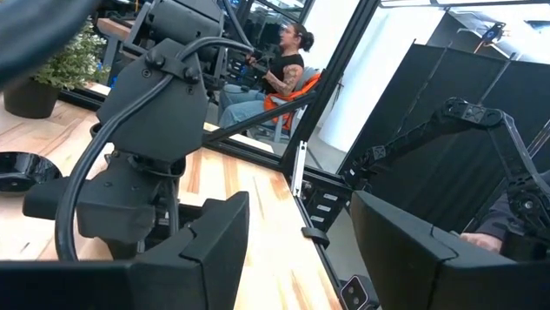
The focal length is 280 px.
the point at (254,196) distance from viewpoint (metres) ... 0.617
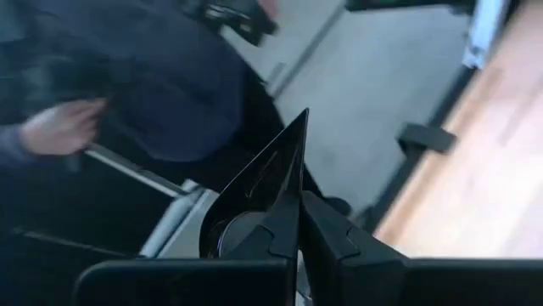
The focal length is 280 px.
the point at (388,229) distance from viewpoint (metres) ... 0.311
